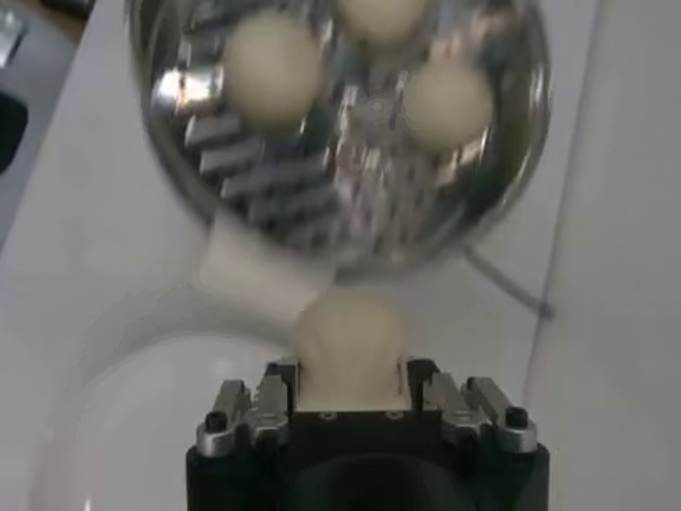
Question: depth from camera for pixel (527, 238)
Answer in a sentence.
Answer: Pixel (527, 238) appears at a camera distance of 0.582m.

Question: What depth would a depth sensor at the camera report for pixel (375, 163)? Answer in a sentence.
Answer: Pixel (375, 163) is at a depth of 0.373m.

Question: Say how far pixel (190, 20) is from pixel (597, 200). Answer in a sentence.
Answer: The vector from pixel (190, 20) to pixel (597, 200) has a length of 0.507m.

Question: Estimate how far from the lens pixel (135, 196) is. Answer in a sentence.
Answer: Pixel (135, 196) sits 0.457m from the camera.

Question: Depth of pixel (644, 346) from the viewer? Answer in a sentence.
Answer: Pixel (644, 346) lies at roughly 0.456m from the camera.

